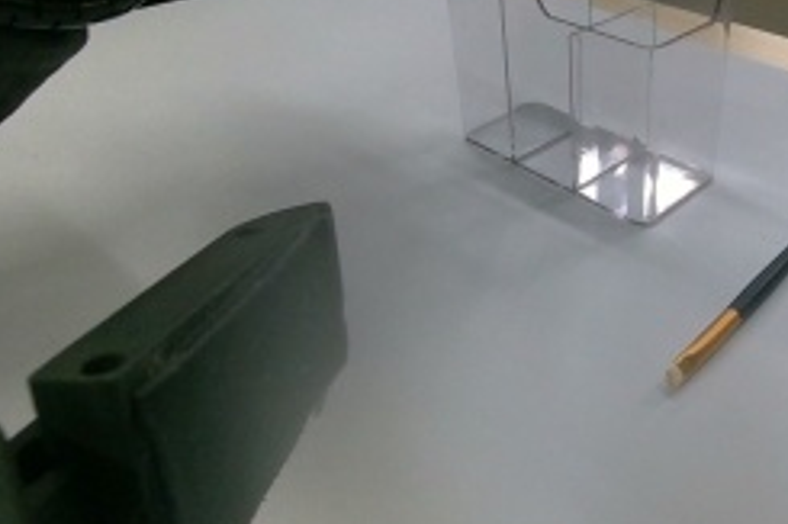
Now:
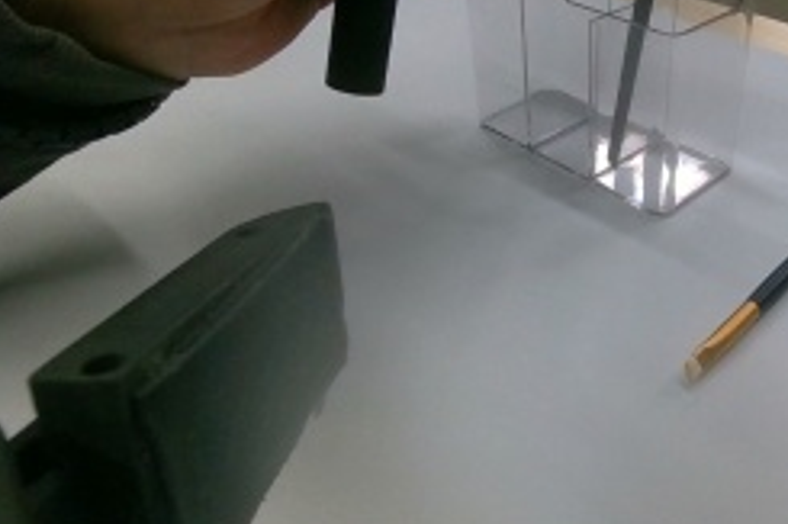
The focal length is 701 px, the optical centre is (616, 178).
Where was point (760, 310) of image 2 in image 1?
[741, 317]
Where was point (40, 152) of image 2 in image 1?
moved
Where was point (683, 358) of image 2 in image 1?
[664, 366]
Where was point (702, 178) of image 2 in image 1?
[685, 188]
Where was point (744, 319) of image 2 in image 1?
[725, 327]
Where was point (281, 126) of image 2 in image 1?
[265, 143]
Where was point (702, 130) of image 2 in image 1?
[684, 140]
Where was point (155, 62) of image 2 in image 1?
moved
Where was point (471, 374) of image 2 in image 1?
[455, 387]
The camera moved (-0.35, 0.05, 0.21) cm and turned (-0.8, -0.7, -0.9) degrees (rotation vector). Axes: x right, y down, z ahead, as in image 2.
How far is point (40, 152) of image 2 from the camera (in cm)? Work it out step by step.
Same point in image 1: it moved, so can't triangulate
Depth by eye ≈ 22.9 cm
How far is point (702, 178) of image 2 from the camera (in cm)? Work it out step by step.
Same point in image 1: (685, 188)
Lens distortion: small
Without the rotation = (685, 188) rotated by (0.8, 0.7, 0.9) degrees = (694, 179)
Parallax in x = 694 − 702 = -8 px, too small to triangulate
Depth by eye ≈ 32.1 cm
